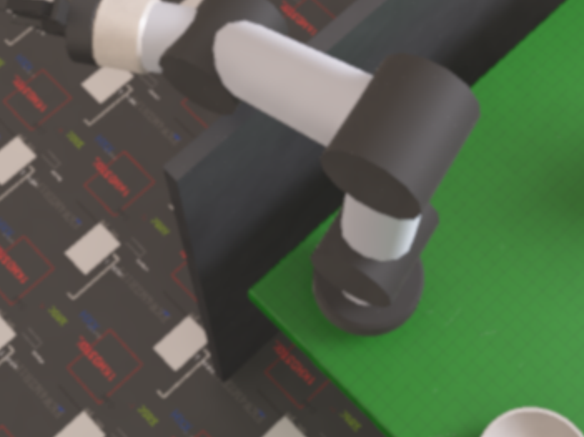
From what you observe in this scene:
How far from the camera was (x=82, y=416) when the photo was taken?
1835 millimetres

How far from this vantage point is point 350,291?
1133mm

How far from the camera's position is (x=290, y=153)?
4.211 feet

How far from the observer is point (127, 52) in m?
1.091

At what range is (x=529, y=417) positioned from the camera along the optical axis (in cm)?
117.6

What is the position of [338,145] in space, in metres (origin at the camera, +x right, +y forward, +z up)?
(0.034, 0.863, 0.053)

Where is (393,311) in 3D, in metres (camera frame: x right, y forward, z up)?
(0.101, 1.199, -0.093)

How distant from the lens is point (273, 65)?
0.986 m

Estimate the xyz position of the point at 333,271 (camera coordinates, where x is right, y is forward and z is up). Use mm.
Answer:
(38, 1109, -49)

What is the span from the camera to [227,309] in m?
1.553

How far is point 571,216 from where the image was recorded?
1.273 meters

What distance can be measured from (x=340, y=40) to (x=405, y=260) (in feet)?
0.741

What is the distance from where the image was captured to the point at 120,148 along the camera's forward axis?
199.6cm
